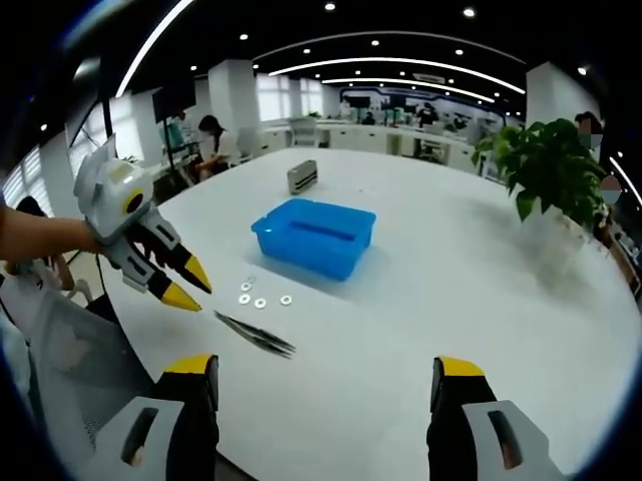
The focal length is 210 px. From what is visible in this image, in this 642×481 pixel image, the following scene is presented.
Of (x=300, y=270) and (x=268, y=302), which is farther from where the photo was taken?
(x=300, y=270)

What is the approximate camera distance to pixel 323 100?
5.156m

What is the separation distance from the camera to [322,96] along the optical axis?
521.7 cm

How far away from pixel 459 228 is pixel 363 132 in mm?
2437

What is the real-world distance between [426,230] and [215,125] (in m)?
2.255

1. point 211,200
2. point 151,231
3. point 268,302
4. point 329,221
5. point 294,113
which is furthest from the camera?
point 294,113

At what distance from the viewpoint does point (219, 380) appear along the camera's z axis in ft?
0.587

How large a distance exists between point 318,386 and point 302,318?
0.286 ft

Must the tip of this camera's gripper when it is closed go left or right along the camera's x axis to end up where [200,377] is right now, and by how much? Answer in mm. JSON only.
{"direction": "left", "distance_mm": 59}

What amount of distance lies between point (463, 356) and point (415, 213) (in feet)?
1.105

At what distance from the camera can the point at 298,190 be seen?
0.538 metres

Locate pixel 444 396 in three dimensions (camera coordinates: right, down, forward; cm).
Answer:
(5.2, 6.0, 6.5)

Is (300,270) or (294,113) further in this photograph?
(294,113)

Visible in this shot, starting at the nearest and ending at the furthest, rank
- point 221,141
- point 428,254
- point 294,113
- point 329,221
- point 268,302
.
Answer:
point 268,302
point 428,254
point 329,221
point 221,141
point 294,113

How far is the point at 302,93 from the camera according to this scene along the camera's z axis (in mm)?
4879

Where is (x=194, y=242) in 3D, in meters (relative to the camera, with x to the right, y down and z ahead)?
(-0.274, -0.029, 0.391)

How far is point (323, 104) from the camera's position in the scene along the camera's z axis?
5217mm

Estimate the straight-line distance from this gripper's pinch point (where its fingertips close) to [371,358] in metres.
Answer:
0.100

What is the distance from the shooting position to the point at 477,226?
0.399 m

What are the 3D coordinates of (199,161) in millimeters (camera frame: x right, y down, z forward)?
(-1388, -1052, 1916)

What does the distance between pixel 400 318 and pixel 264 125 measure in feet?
18.668

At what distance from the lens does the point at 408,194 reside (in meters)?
0.529

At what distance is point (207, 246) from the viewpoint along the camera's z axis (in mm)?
377

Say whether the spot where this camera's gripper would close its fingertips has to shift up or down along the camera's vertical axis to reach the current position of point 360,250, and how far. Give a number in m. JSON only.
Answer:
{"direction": "up", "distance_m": 0.070}

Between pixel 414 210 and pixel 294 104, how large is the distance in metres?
6.185

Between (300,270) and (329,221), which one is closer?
(300,270)

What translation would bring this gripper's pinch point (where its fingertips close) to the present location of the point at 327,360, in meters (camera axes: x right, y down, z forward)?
(0.000, 0.047, 0.077)
